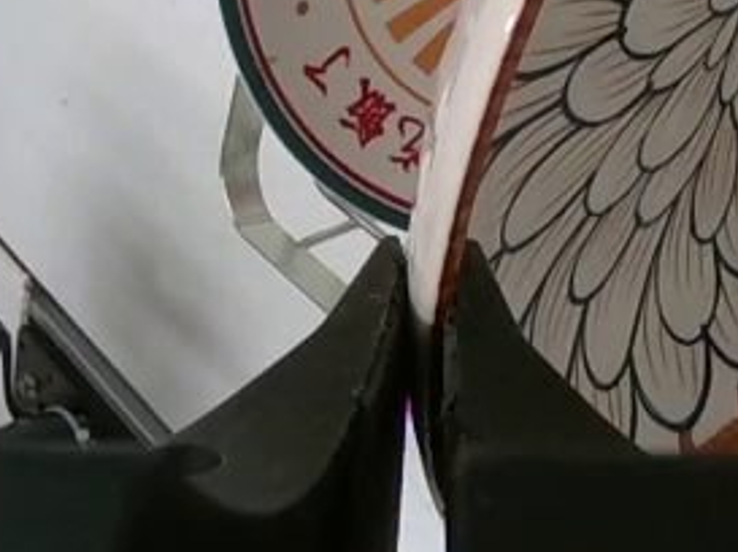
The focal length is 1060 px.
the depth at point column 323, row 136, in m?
Looks like 0.268 meters.
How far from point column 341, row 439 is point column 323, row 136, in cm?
The distance is about 19.1 centimeters.
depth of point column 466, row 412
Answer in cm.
8.8 centimeters or so.
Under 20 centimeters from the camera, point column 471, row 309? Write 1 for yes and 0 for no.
1
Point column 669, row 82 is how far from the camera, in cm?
I'd estimate 17.6 centimeters.
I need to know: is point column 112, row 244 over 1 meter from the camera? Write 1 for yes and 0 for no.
0
